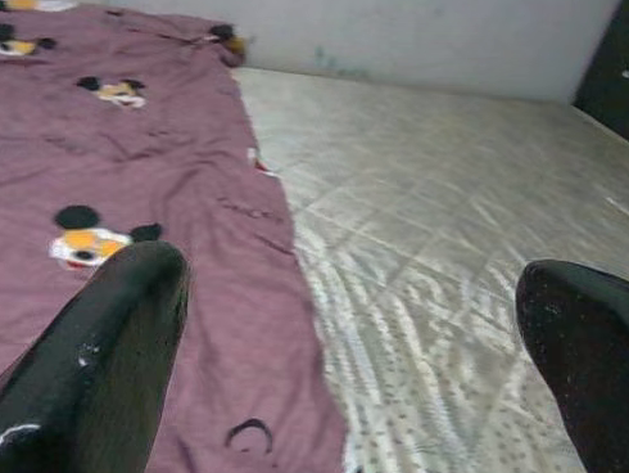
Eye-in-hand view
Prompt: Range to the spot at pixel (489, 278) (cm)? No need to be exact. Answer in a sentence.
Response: Seen from the camera, the spot at pixel (489, 278) lies at a depth of 79 centimeters.

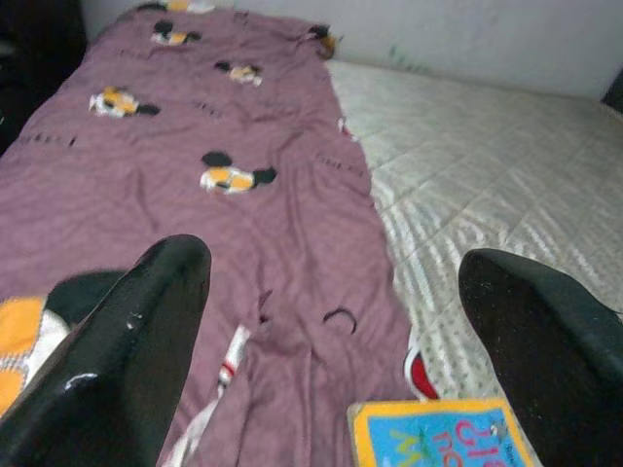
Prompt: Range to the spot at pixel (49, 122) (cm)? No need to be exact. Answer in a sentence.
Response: Seen from the camera, the spot at pixel (49, 122) lies at a depth of 73 centimeters.

